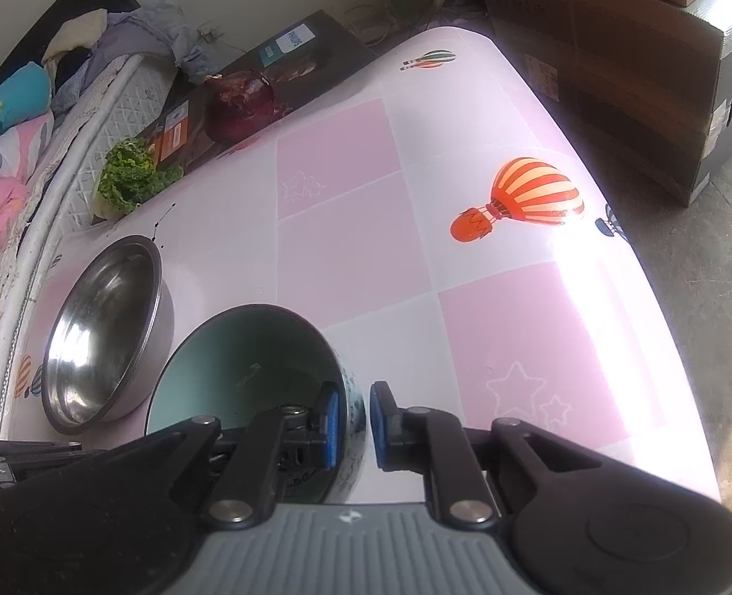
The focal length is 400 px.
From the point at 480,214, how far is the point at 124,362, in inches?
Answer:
I get 11.6 inches.
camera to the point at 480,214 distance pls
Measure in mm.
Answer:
Estimated at 228 millimeters.
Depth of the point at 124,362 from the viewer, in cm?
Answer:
29.7 centimeters, roughly.
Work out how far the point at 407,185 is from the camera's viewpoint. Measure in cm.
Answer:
The point at 407,185 sits about 26.1 centimeters away.
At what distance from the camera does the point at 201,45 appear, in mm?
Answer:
It's roughly 1257 millimeters from the lens.
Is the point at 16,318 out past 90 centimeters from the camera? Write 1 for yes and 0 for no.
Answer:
0
